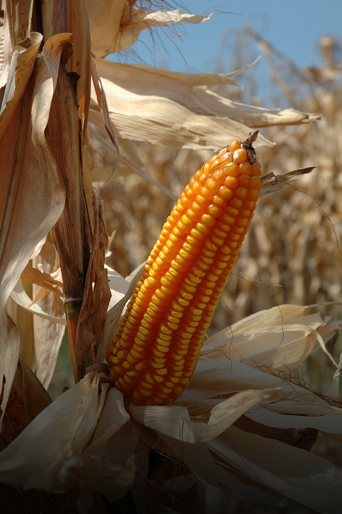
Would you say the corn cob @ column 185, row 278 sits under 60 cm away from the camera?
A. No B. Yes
B. Yes
